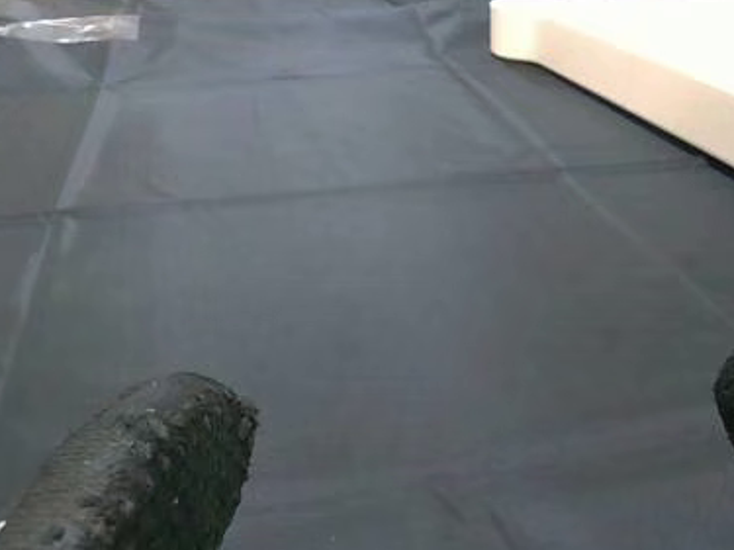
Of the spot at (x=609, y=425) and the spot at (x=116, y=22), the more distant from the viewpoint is the spot at (x=116, y=22).
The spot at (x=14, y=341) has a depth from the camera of 269 millimetres.
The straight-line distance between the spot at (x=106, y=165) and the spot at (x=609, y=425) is 286 millimetres.
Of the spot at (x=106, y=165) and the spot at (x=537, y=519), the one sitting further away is the spot at (x=106, y=165).
